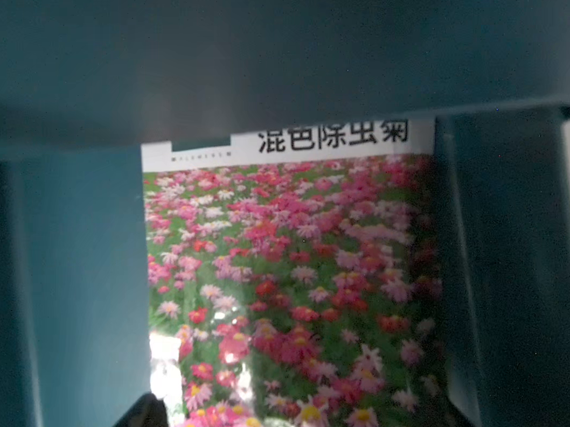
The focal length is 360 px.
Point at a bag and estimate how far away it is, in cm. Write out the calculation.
Location: (295, 275)
Endpoints: (150, 334), (435, 324)
Apparent size = sqrt((435 - 150)^2 + (334 - 324)^2) = 285 px
Physical size ≈ 10.8 cm
Depth = focal length * physical size / apparent size = 360 * 10.8 / 285 = 13.6 cm
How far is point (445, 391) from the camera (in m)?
0.13
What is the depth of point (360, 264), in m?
0.13
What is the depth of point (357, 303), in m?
0.13
